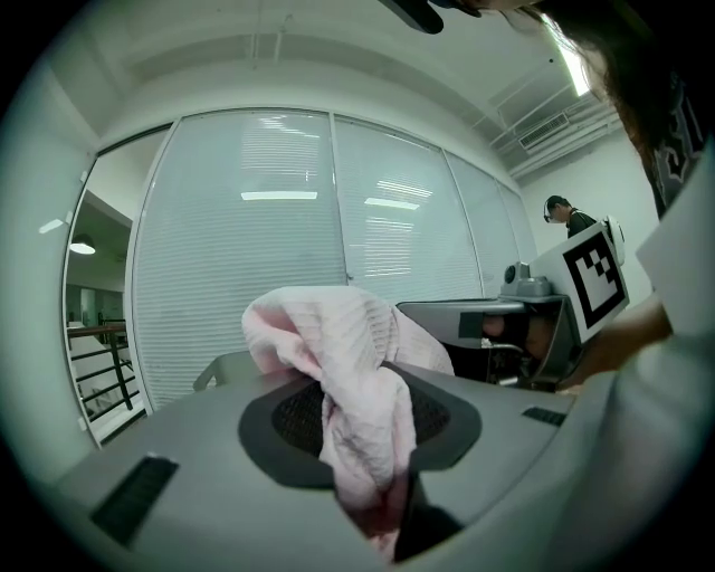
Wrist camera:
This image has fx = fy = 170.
Operator: In the actual world, the spot at (321, 191) is how far from the spot at (270, 209)?
Robot: Straight line: 0.269 m.
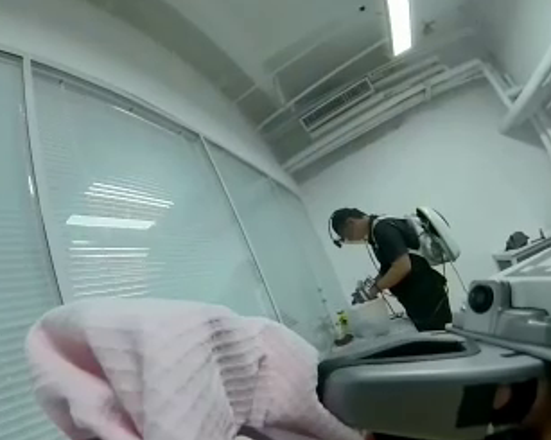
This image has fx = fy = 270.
Operator: In the actual world, the spot at (160, 273) is how far from the person at pixel (390, 261)?
Robot: Straight line: 1.386 m.
